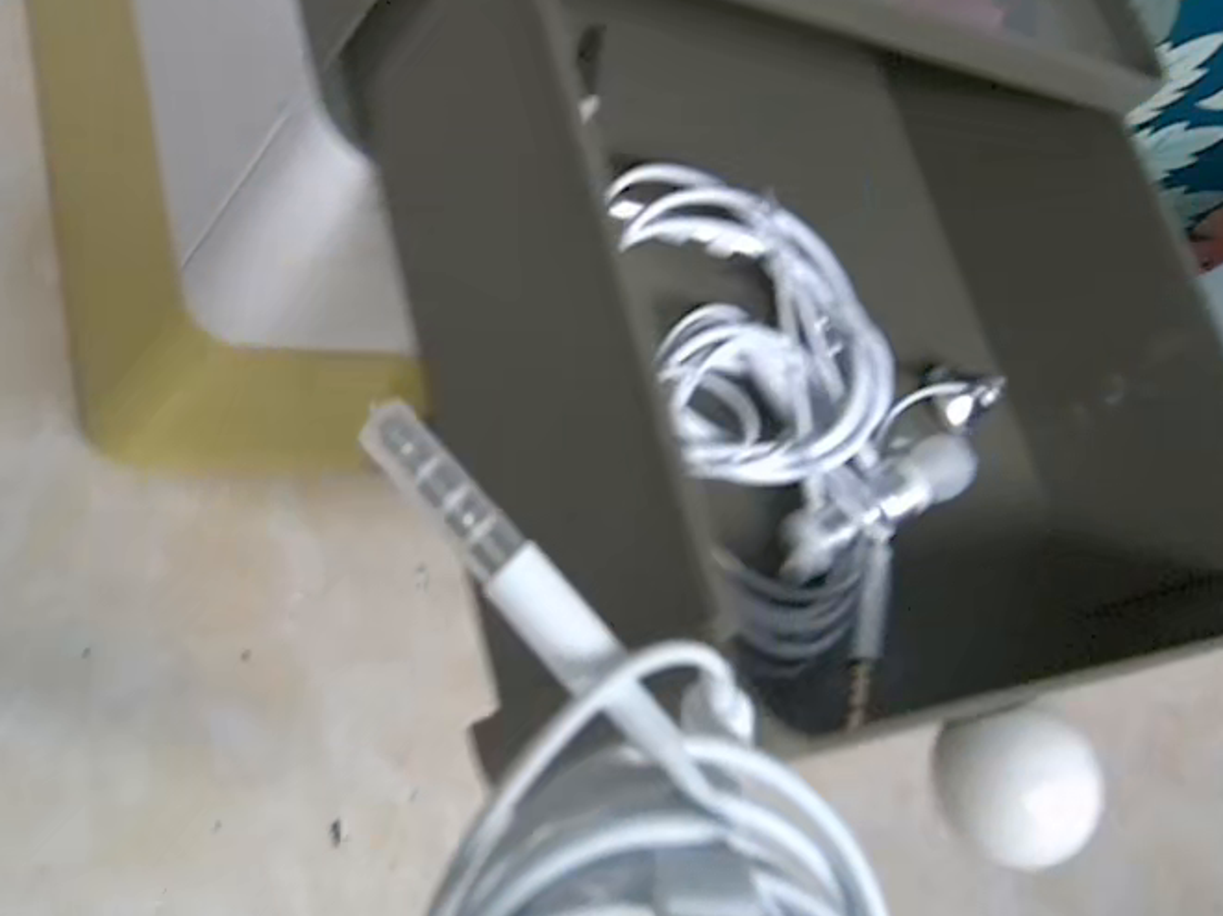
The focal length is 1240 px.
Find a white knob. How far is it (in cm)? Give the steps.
Location: (1014, 765)
Opposite edges: (943, 805), (1102, 772)
Apparent span = sqrt((1102 - 943)**2 + (805 - 772)**2) = 162 px
Physical span ~ 2.8 cm
Distance from the camera = focal length * physical span / apparent span = 1240 * 2.8 / 162 = 21.4 cm
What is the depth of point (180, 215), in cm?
29.4
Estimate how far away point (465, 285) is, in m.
0.213
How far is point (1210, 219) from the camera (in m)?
0.738
